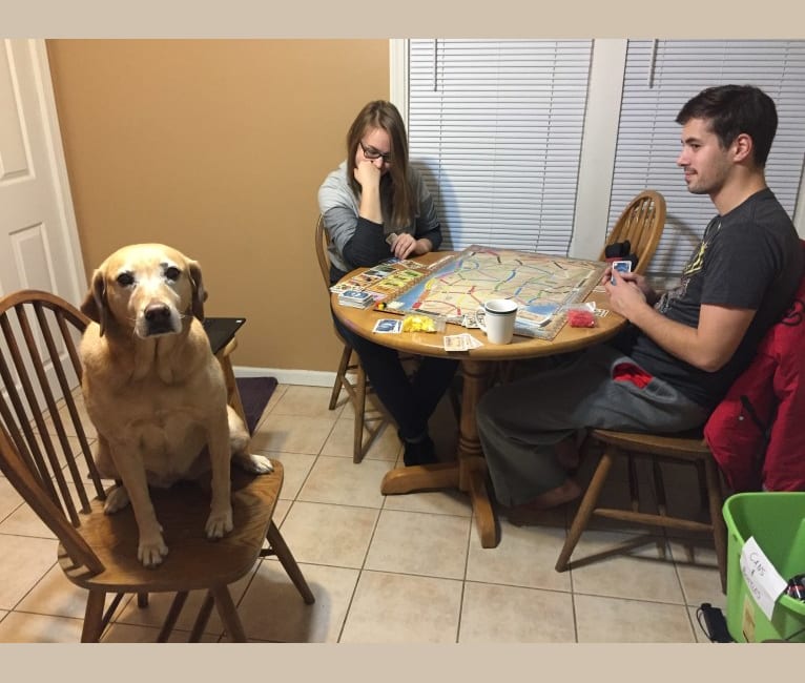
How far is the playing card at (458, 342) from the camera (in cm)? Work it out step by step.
Opposite edges: (443, 344), (469, 342)
Real size ≈ 6.7 cm
Size in pixels = √((469 − 443)² + (344 − 342)²) = 26 px
Focal length ≈ 640 px
Depth = focal length × real size ÷ size in pixels = 640 × 6.7 ÷ 26 = 164.9 cm
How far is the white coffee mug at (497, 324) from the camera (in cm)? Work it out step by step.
Opposite edges: (499, 298), (499, 344)
Real size ≈ 11.8 cm
Size in pixels = 344 − 298 = 46 px
Depth = focal length × real size ÷ size in pixels = 640 × 11.8 ÷ 46 = 164.2 cm
